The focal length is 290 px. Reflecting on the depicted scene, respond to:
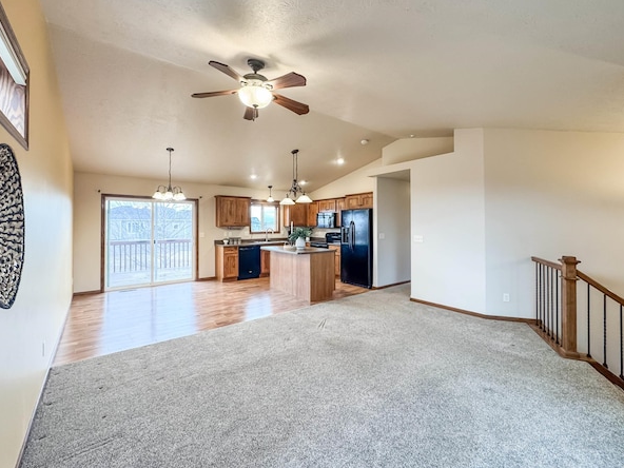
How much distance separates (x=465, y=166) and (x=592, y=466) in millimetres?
3799

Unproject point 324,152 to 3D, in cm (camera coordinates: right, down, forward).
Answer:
(28, -182, 635)

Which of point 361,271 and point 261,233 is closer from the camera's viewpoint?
point 361,271

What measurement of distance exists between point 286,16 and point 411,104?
7.17ft

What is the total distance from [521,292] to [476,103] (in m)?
2.76

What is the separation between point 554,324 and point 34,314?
5580 mm

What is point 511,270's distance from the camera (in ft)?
13.6

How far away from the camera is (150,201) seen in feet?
22.9

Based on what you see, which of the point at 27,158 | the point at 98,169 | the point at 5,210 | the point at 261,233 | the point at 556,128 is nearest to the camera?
the point at 5,210

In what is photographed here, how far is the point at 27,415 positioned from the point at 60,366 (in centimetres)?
115

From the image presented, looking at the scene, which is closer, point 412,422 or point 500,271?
point 412,422

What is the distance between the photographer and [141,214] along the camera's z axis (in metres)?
6.95

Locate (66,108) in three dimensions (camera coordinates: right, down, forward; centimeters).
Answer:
(-330, -170, 393)

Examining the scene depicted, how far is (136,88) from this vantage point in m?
3.68

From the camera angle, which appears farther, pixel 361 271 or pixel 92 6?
pixel 361 271

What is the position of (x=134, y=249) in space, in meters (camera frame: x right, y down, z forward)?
(-4.21, 0.37, 6.88)

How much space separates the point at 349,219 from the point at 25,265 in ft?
18.3

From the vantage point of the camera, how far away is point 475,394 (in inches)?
92.5

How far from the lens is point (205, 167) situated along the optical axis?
21.2ft

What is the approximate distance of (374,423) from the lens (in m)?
2.03

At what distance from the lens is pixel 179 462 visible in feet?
5.65

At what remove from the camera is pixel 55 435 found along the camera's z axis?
6.40 feet

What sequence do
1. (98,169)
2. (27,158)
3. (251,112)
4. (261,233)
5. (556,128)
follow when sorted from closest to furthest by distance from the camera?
(27,158) → (251,112) → (556,128) → (98,169) → (261,233)
